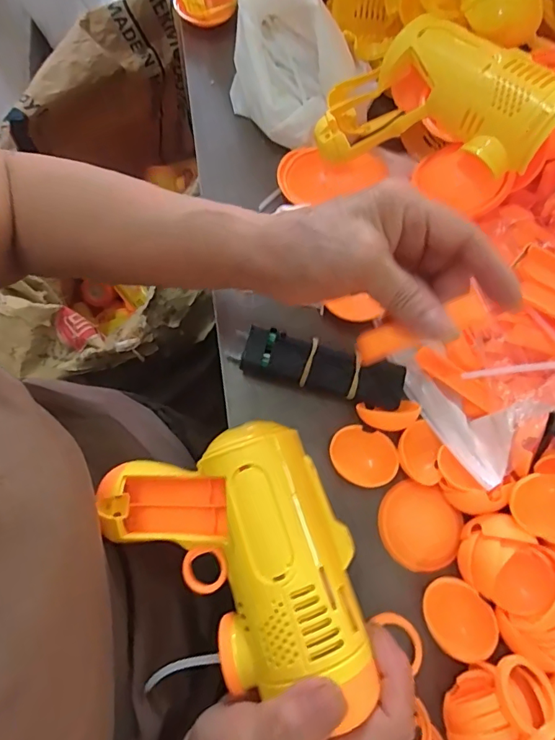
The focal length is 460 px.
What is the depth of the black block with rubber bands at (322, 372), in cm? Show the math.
Edges: (240, 354), (407, 397)
Real span ≈ 11.7 cm
Span in pixels = √((407 − 240)² + (397 − 354)²) = 172 px
Distance = focal length × real span ÷ span in pixels = 460 × 11.7 ÷ 172 = 31.3 cm
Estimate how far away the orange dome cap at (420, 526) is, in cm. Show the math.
Edges: (420, 484), (420, 573)
Real span ≈ 5.6 cm
Span in pixels = 573 − 484 = 89 px
Distance = focal length × real span ÷ span in pixels = 460 × 5.6 ÷ 89 = 28.9 cm
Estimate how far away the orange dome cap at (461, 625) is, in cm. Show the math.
Edges: (460, 579), (460, 662)
Real span ≈ 4.8 cm
Span in pixels = 662 − 579 = 83 px
Distance = focal length × real span ÷ span in pixels = 460 × 4.8 ÷ 83 = 26.6 cm
